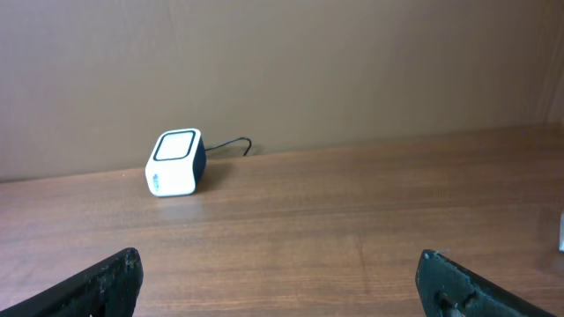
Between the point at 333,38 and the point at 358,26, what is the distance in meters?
0.05

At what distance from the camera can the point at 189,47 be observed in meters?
0.56

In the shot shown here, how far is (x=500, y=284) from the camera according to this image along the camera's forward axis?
28.0cm

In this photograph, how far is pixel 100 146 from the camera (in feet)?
2.18

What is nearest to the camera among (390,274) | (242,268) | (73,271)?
(390,274)

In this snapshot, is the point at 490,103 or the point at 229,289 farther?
the point at 490,103

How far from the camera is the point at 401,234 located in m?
0.36

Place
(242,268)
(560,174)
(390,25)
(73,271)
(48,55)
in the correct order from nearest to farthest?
(242,268) → (73,271) → (560,174) → (390,25) → (48,55)

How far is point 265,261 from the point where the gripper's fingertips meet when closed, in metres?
0.27

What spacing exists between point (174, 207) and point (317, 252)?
0.27 metres

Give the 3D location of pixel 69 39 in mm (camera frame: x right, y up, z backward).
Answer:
(-419, 237, -563)

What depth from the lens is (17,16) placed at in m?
0.55

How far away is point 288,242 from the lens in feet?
1.23

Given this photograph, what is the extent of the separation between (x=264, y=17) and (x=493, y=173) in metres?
0.48

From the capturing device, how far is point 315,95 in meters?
0.60

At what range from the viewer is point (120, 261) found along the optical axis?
83 millimetres

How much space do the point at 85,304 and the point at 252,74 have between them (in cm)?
55.5

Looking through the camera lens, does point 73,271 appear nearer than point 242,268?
No

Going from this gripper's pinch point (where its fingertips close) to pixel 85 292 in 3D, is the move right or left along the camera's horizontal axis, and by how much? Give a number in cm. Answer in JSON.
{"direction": "left", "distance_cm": 4.7}

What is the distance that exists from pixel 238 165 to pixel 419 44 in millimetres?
431

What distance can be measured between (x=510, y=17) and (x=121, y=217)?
2.584 ft

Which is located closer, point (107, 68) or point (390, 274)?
point (390, 274)

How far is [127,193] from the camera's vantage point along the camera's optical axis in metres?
0.56

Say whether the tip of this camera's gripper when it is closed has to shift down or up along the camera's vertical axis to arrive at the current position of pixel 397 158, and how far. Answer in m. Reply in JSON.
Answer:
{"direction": "up", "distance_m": 0.034}

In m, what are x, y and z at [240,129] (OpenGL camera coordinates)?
(-0.087, 0.062, -0.637)

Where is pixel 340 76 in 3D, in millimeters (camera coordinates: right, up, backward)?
(124, 166, -579)

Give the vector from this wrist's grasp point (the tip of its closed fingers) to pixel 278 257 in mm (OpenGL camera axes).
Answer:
(-1, -89, -259)
